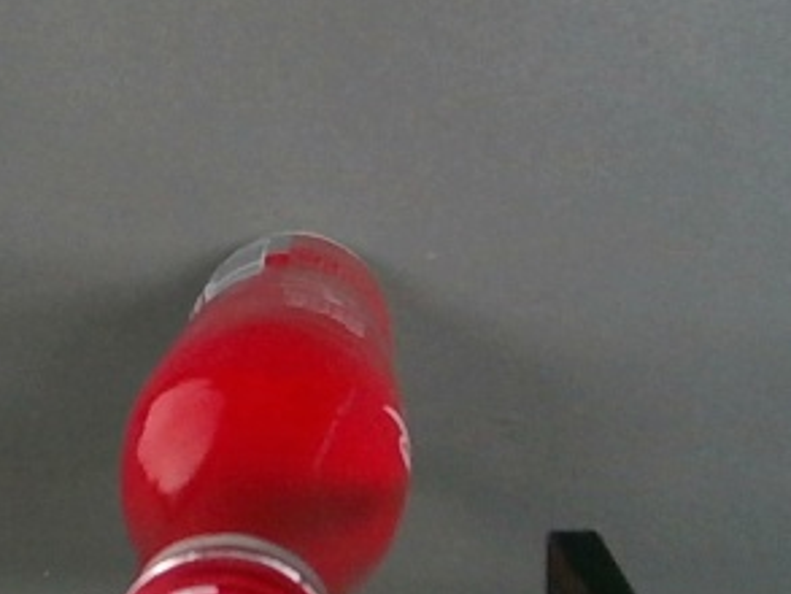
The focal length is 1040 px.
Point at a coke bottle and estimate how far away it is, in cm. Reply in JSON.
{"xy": [265, 444], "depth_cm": 16.0}
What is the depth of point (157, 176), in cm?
29.1
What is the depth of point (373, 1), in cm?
28.5
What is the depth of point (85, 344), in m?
0.296
